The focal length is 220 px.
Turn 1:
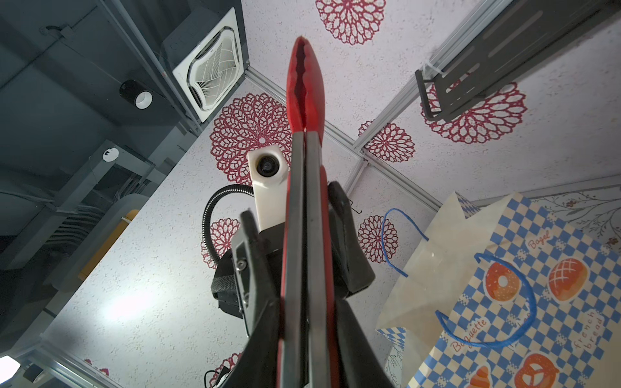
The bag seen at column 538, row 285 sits 26.3 cm from the camera.
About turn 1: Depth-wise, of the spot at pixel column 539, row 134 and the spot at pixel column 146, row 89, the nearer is the spot at pixel column 539, row 134.
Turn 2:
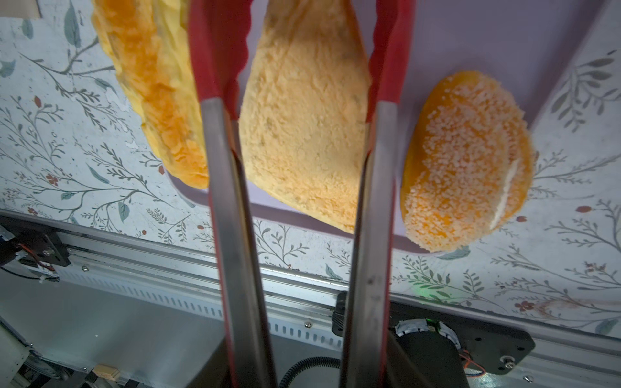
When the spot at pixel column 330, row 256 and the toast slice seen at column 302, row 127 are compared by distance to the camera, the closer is the toast slice seen at column 302, row 127.
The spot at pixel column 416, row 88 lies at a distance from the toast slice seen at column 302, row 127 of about 8.3 cm.
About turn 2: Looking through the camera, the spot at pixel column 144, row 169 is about 22.7 cm away.
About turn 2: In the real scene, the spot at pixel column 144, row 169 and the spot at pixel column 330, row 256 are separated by 21.3 cm, point to point.
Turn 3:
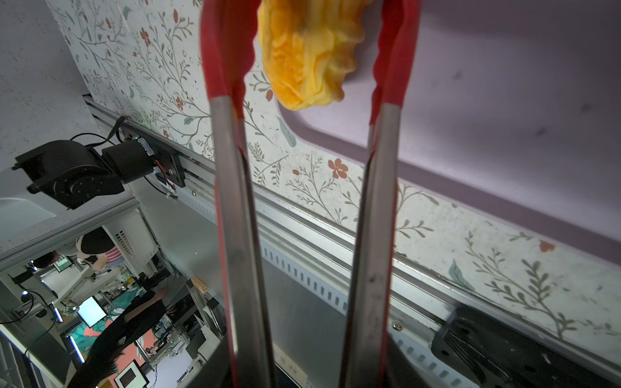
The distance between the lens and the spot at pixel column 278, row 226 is 28.2 cm.
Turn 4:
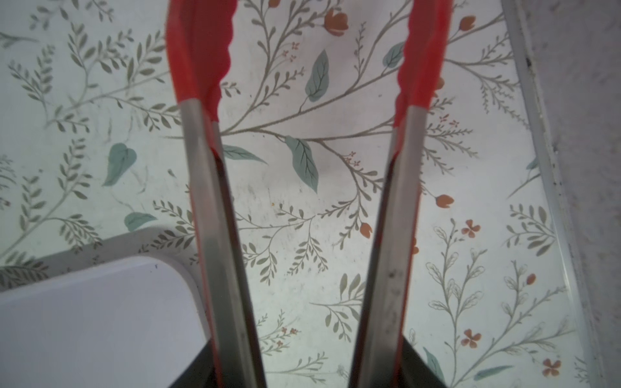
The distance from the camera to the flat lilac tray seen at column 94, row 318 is 15.4 cm.
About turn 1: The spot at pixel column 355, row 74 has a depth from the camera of 60.6 cm.
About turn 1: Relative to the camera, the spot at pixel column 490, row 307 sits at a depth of 26.1 cm.
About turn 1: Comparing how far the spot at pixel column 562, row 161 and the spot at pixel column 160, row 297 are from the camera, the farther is the spot at pixel column 160, row 297.
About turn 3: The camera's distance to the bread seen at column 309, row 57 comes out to 10.8 cm.
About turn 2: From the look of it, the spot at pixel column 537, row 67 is 12.6 cm from the camera.
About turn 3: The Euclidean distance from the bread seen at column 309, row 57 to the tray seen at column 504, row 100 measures 9.8 cm.
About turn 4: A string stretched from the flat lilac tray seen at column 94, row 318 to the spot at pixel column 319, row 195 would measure 18.0 cm.
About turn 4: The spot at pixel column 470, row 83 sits 14.5 cm from the camera.
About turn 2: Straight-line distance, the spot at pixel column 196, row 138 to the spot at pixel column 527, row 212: 25.1 cm.
